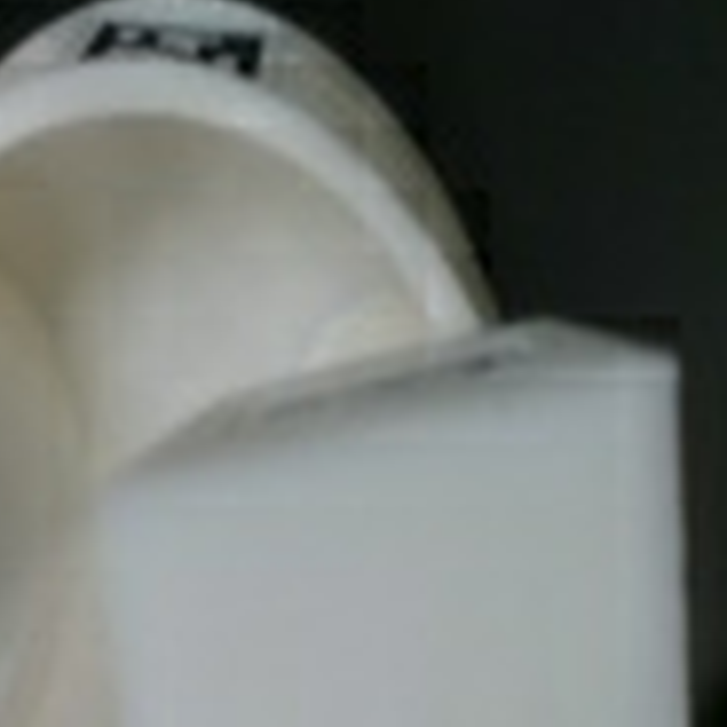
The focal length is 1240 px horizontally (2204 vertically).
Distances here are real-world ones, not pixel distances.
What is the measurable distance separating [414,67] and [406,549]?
9.0 cm

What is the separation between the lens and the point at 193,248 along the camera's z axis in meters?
0.16

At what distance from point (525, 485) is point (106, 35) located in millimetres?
85

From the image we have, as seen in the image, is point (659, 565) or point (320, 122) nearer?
point (659, 565)

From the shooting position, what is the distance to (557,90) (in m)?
0.16

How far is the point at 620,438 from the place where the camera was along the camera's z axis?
0.249 ft

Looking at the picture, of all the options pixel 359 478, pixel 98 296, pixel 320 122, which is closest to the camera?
pixel 359 478

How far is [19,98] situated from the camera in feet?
0.43

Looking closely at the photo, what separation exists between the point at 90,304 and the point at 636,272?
0.07 metres

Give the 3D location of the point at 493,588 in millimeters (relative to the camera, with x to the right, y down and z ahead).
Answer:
(8, 8, 77)

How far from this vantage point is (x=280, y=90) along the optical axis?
137 mm

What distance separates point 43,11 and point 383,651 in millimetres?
99

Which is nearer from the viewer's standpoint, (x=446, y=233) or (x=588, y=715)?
(x=588, y=715)

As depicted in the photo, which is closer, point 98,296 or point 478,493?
point 478,493

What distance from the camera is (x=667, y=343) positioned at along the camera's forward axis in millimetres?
169

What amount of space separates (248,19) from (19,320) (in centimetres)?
3.5

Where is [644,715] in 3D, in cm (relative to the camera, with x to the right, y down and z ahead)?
(1.8, 1.2, 7.9)

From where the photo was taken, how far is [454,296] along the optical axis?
0.14 metres

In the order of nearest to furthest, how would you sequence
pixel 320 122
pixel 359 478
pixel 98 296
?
pixel 359 478 → pixel 320 122 → pixel 98 296

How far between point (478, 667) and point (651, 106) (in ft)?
0.31

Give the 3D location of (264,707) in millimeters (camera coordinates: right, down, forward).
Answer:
(-6, 12, 79)

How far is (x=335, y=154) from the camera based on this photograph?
5.33 inches

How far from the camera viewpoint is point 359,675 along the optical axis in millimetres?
78
